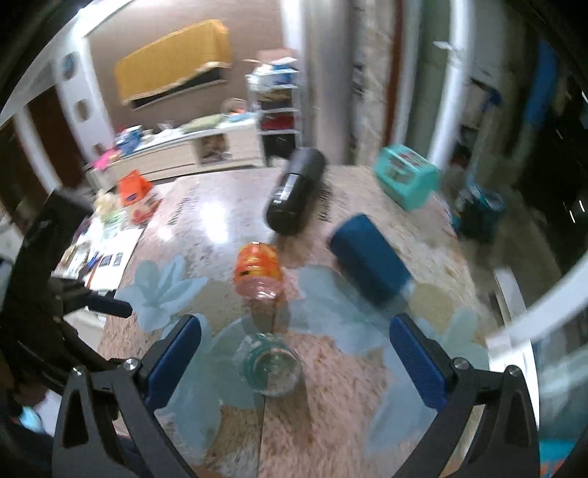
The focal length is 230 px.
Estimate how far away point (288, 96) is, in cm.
128.1
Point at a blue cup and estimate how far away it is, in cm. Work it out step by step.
Location: (369, 259)
Opposite edges: (339, 224), (397, 297)
Size in the image = sqrt((397 - 339)^2 + (297 - 224)^2) = 93 px
Physical size ≈ 11.6 cm
Depth = focal length * physical size / size in the image = 230 * 11.6 / 93 = 28.7 cm
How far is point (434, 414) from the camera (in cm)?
18.6
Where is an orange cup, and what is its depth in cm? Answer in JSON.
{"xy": [259, 270], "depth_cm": 26.1}
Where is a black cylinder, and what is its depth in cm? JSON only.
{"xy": [296, 196], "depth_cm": 33.9}
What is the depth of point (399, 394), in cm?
21.3
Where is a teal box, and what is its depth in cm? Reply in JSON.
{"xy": [406, 176], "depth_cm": 33.5}
